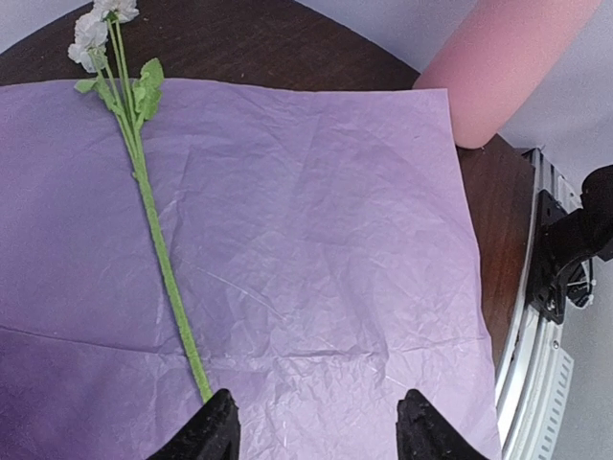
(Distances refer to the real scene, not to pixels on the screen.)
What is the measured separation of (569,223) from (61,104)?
57.6 cm

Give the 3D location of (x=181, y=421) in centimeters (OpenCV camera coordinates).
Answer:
(-8.6, 11.7, 17.3)

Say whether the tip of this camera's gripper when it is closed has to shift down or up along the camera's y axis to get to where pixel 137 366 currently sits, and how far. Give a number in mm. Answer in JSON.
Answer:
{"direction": "down", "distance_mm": 31}

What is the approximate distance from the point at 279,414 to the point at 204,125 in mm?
248

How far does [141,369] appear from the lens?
179mm

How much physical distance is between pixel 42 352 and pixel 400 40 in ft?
1.913

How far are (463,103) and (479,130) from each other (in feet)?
0.152

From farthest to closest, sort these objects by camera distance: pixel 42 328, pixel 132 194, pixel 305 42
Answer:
pixel 305 42 → pixel 132 194 → pixel 42 328

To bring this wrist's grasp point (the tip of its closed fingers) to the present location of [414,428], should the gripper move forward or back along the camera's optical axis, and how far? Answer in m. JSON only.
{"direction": "back", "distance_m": 0.017}

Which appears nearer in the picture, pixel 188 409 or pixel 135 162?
pixel 188 409

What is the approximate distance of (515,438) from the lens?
22.9 cm

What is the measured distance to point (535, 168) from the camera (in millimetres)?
424

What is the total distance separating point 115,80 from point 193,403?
314mm

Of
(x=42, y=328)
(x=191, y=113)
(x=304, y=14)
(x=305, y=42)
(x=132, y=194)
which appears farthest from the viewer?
(x=304, y=14)

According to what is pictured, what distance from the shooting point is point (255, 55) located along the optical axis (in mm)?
337

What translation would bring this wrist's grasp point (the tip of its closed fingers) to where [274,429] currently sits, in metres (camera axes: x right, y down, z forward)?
(-0.028, 0.073, 0.094)

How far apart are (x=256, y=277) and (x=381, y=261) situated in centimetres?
10.1

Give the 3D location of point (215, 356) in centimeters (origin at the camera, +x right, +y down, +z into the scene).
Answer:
(-6.6, 7.8, 19.8)

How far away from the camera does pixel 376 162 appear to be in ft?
0.981

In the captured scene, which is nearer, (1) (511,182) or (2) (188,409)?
(2) (188,409)

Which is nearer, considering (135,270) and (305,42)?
(135,270)

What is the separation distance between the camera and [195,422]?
7.0 cm

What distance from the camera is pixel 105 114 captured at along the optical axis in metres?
0.248

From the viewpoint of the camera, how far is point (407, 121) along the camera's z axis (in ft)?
1.054

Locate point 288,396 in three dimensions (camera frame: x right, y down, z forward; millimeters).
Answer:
(-17, 105, 199)

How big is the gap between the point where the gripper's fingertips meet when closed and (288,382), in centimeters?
11.9

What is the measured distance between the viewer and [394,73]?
1.314ft
